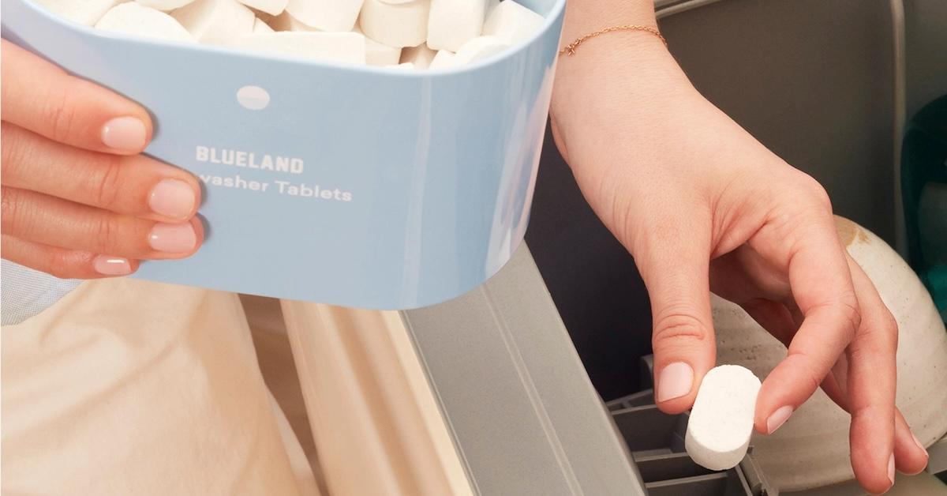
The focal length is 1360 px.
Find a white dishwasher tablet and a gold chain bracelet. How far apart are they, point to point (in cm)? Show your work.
White dishwasher tablet: at (308, 45), depth ≈ 37.9 cm
Gold chain bracelet: at (609, 29), depth ≈ 59.3 cm
Difference across the image ≈ 11.2 cm
Depth difference = 59.3 - 37.9 = 21.4 cm
Straight-line distance = sqrt(difference across the image^2 + depth difference^2) = sqrt(11.2^2 + 21.4^2) = 24.2 cm
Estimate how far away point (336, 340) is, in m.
0.498
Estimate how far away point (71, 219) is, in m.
0.414
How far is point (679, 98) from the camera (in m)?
0.564
